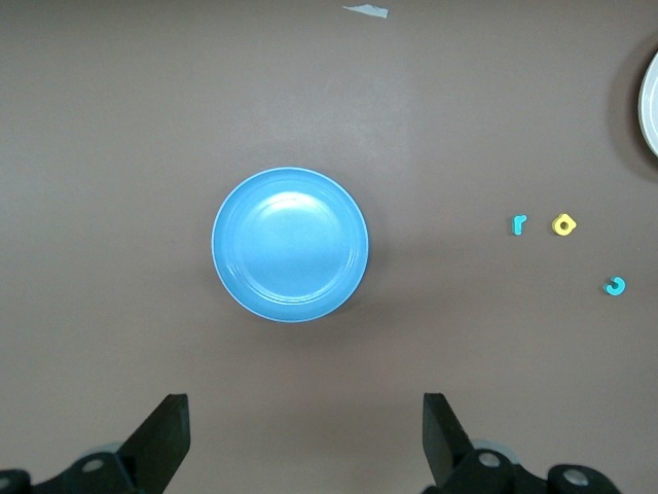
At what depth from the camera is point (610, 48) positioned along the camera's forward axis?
489mm

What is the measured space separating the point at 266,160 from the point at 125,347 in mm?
327

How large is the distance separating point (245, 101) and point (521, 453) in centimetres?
62.6

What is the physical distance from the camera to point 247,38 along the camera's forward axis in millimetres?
492

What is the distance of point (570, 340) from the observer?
552 millimetres

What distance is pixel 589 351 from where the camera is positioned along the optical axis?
1.819ft

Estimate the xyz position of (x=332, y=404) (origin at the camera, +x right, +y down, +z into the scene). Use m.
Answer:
(0.001, 0.219, 0.568)

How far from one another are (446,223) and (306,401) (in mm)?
316

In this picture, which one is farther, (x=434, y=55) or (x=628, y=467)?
(x=628, y=467)

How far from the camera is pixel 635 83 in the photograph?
0.496 meters

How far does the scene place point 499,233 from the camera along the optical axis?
526 mm

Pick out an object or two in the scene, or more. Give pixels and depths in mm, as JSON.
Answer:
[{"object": "blue plate", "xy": [290, 244], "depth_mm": 524}]

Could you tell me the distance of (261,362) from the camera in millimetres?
558

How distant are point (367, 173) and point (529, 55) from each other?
0.247 m

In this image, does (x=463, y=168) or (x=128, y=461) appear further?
(x=463, y=168)

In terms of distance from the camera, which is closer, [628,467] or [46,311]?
[46,311]

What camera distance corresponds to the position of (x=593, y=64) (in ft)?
1.613

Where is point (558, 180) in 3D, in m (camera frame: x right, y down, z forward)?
(0.295, -0.092, 0.515)
